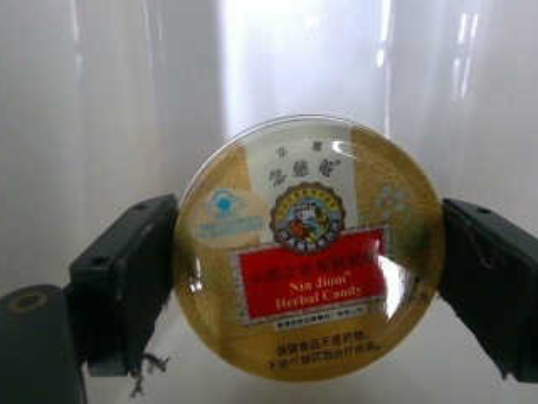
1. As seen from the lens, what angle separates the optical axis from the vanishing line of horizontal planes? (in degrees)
approx. 70°
